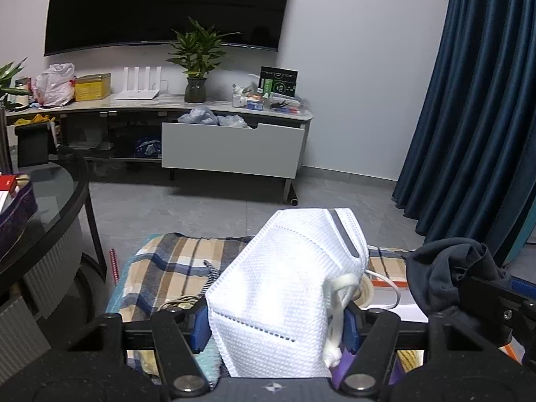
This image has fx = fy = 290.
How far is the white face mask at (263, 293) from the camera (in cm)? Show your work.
True span ≈ 6.7 cm
Opposite edges: (206, 293), (352, 293)
Apparent span = 352 - 206 = 146 px
Distance from the camera = focal length · true span / apparent span = 290 · 6.7 / 146 = 13.3 cm
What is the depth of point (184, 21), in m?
1.17
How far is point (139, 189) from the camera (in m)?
1.39
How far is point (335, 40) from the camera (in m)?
1.35
